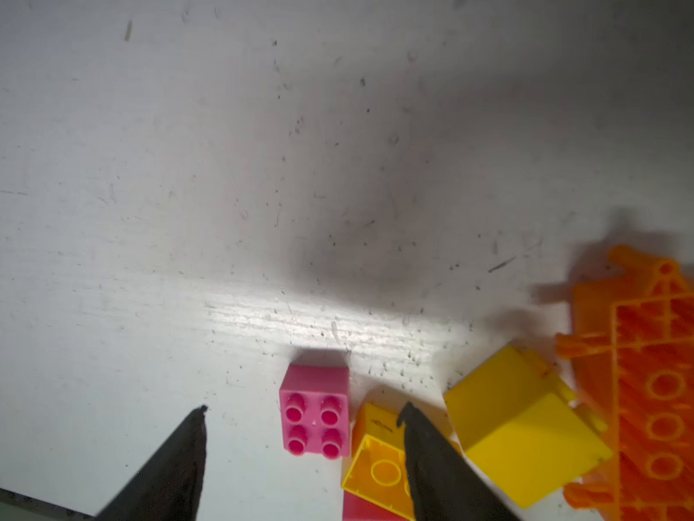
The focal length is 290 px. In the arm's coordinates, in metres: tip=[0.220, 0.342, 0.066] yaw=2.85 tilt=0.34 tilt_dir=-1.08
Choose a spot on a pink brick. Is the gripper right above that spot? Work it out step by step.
Pink brick: pixel (315, 387)
Spot straight below the gripper: (329, 338)
Gap right in the image ≈ -0.005 m
Gap up in the image ≈ -0.016 m
Image right, in the arm's axes = (cos(yaw), sin(yaw)) = (cos(2.85), sin(2.85)) = (-0.958, 0.287)
Image up, in the arm's axes = (-sin(yaw), cos(yaw)) = (-0.287, -0.958)
Move = gap right * image right + gap up * image up = -0.005 * (-0.958, 0.287) + (-0.016) * (-0.287, -0.958) = (0.009, 0.014) m
Target = tip + move = (0.220, 0.342) + (0.009, 0.014) = (0.229, 0.356) m
Length of the move = sqrt(0.009^2 + 0.014^2) = 0.017 m
Lined up (within 0.02 m)? 0.017 < 0.02, so yes
